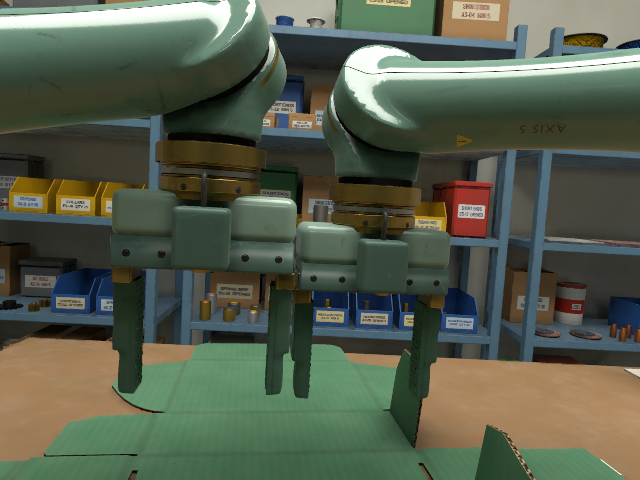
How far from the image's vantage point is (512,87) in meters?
0.29

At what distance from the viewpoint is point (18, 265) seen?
199.6 centimetres

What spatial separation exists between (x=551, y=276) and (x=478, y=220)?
1.726 ft

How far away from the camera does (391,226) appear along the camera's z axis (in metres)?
0.33

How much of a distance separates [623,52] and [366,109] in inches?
6.27

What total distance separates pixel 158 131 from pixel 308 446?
4.884 ft

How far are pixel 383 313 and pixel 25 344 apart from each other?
1313 millimetres

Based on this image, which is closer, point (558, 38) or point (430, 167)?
point (558, 38)

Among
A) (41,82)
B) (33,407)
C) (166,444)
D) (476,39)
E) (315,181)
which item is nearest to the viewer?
(41,82)

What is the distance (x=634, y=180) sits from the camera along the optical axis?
216.5 cm

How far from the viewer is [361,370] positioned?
2.003ft

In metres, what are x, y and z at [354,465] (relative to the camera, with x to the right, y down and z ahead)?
(0.029, 0.188, 0.387)

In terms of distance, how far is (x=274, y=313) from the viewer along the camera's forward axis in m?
0.31

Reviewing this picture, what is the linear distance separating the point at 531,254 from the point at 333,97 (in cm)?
163.0

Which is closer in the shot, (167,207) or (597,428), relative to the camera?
(167,207)

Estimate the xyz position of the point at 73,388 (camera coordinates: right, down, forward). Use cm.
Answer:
(-27.2, 16.4, 51.1)

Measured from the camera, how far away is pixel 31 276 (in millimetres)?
1945

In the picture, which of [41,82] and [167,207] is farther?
[167,207]

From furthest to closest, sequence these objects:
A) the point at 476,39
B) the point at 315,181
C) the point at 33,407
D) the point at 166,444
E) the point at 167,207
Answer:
1. the point at 315,181
2. the point at 476,39
3. the point at 33,407
4. the point at 166,444
5. the point at 167,207

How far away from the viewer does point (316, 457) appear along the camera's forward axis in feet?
1.30

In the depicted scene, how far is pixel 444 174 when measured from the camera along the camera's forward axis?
2.14m

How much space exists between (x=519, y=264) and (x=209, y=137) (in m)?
2.17

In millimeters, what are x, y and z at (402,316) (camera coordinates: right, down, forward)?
(316, 293, 1774)
